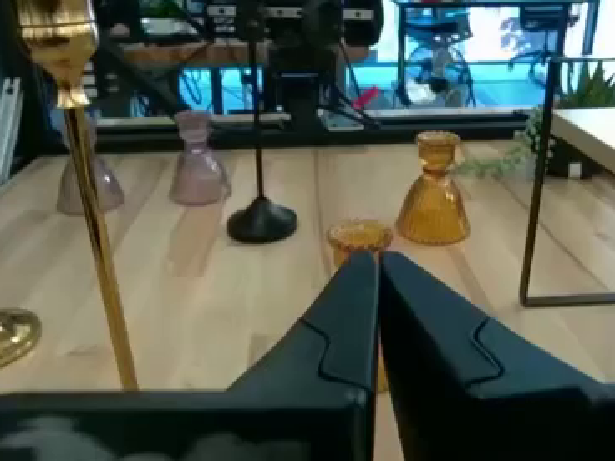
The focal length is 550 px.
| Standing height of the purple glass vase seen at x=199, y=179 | 9 cm |
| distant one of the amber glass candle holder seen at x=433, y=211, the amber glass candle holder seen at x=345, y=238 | The amber glass candle holder seen at x=433, y=211 |
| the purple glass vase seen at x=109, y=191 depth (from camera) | 58 cm |
